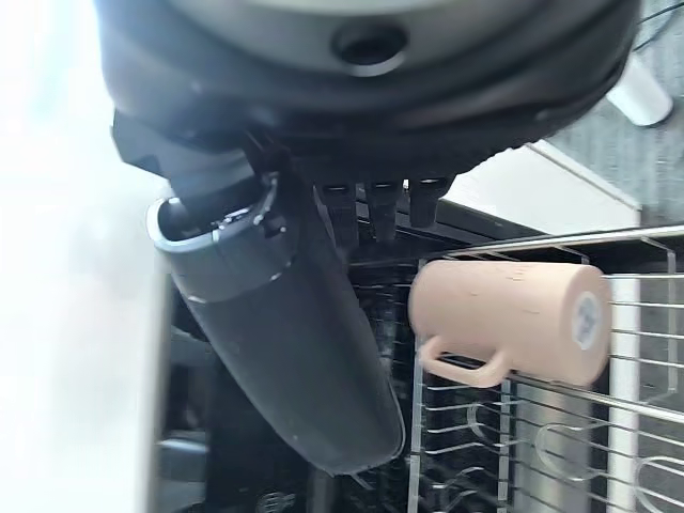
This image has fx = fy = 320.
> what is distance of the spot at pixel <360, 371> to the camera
6.7 cm
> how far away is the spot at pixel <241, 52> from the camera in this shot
4.2 cm
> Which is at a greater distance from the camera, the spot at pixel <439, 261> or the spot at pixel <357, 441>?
the spot at pixel <439, 261>
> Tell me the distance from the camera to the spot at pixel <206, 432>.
16.5 cm
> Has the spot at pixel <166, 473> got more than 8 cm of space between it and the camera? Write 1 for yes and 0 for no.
1
